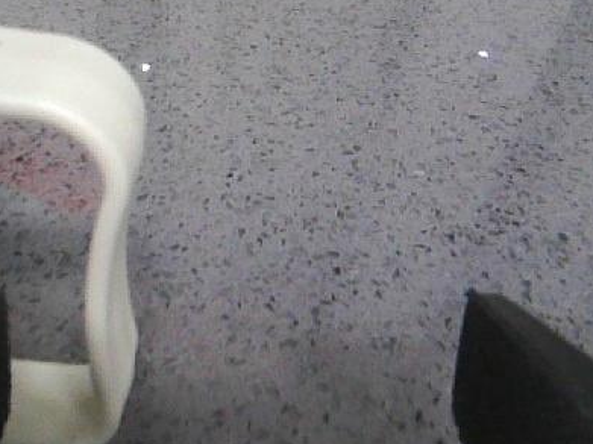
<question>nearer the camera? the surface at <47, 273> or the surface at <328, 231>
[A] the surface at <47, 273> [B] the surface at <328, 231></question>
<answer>A</answer>
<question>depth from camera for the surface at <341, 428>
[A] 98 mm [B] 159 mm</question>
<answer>B</answer>
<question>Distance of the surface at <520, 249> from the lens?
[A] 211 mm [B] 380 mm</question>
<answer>A</answer>
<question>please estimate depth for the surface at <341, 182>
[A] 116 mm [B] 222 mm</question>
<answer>B</answer>
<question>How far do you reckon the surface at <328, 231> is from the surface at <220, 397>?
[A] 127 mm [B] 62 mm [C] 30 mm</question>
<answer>B</answer>
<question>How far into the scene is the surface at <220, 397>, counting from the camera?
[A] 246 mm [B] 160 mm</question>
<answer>B</answer>
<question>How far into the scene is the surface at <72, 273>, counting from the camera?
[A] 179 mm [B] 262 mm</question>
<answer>A</answer>
